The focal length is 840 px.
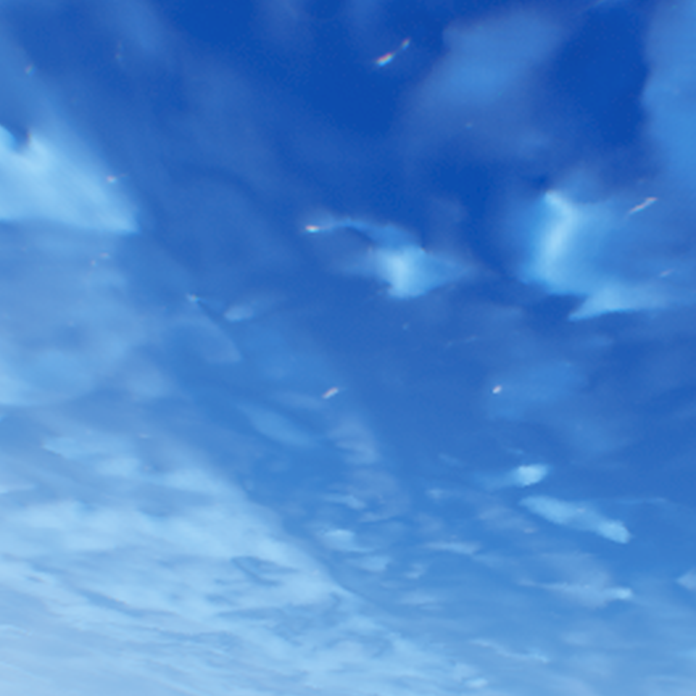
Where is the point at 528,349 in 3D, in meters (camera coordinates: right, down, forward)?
(2.54, 0.07, 11.69)

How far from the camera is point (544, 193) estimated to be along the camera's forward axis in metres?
9.69

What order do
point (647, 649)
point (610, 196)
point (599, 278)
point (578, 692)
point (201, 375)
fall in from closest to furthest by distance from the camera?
point (610, 196), point (599, 278), point (201, 375), point (647, 649), point (578, 692)

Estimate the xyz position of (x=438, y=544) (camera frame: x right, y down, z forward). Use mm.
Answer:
(1911, 4132, 17084)

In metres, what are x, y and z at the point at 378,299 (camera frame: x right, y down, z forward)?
(0.48, -0.56, 11.90)

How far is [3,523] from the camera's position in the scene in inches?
914

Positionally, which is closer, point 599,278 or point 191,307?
point 599,278

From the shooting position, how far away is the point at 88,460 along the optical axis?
1863cm

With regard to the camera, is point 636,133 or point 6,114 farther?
point 6,114

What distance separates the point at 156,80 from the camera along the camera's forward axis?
408 inches

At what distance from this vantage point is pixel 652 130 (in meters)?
8.68

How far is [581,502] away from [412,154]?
7236mm

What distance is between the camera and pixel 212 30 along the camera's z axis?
9.64m

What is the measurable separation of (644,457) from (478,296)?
4.02m

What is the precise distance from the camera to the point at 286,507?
17751mm

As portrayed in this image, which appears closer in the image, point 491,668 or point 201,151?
point 201,151

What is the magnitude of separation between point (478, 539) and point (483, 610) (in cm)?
368

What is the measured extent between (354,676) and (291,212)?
1932 centimetres

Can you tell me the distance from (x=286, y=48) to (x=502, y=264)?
335cm

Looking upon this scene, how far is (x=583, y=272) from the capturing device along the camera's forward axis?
10.3 m

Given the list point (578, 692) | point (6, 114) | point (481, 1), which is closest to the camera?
point (481, 1)

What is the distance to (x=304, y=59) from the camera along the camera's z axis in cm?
951

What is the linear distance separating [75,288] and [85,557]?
12.2 meters
